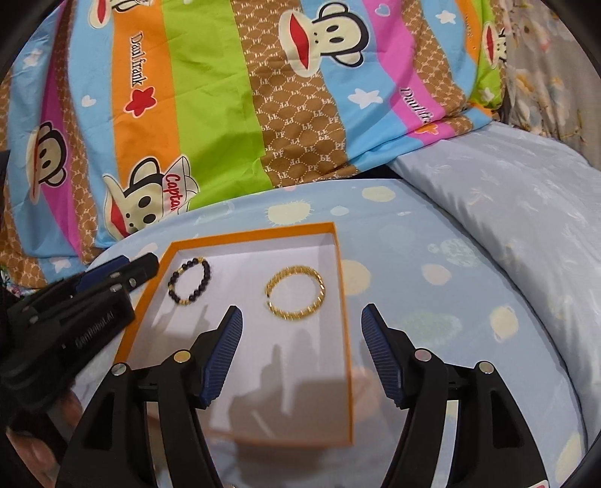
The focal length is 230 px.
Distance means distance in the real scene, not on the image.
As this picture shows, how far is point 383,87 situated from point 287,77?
186 mm

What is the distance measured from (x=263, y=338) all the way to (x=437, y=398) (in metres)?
0.160

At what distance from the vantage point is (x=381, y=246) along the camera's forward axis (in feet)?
0.815

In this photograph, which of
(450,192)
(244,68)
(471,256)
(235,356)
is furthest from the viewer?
(244,68)

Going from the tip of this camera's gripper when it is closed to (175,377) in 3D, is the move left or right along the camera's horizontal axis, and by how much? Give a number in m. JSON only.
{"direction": "left", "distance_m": 0.044}

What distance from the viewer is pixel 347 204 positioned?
319 millimetres

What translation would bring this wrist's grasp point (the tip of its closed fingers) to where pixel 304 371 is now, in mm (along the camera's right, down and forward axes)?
(0, 55, 34)

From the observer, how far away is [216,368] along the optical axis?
77 mm

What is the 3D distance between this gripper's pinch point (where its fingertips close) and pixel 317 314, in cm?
7.3

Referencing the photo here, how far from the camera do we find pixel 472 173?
0.271 m

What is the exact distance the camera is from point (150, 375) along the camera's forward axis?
6.5cm

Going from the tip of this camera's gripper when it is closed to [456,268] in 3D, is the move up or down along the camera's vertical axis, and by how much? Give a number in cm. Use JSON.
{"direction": "up", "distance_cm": 2.0}

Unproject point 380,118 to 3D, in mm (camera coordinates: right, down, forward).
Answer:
(144, -248, 361)

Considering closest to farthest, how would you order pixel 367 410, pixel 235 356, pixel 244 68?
pixel 367 410, pixel 235 356, pixel 244 68

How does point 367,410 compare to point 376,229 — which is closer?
point 367,410

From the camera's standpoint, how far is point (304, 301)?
212 mm

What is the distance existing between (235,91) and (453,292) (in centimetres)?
44.0

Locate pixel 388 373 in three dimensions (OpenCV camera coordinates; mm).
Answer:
(33, 46, 77)

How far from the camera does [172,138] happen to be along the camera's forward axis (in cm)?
33.1

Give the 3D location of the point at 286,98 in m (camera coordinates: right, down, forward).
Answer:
(-0.030, -0.282, 0.355)

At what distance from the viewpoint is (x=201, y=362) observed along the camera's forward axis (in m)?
0.073

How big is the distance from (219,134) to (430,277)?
0.376 metres

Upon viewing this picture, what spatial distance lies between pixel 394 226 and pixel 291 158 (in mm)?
204

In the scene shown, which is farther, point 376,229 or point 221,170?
point 221,170

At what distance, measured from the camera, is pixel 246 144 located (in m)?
0.360

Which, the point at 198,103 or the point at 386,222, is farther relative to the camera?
the point at 198,103

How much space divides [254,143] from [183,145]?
0.419ft
